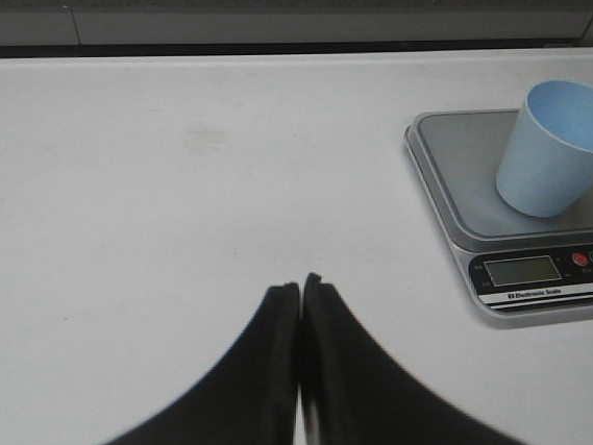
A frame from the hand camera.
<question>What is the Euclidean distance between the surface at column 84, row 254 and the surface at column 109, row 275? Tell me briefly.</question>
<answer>0.028 meters or so.</answer>
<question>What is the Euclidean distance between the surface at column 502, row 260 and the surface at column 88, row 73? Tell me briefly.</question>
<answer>0.435 meters or so.</answer>
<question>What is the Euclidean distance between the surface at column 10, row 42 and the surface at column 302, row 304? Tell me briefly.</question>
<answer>0.527 meters or so.</answer>
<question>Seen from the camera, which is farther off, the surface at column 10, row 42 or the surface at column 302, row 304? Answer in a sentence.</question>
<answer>The surface at column 10, row 42 is the farther one.</answer>
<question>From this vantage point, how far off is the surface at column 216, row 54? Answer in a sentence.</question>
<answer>It's roughly 0.567 meters from the lens.</answer>
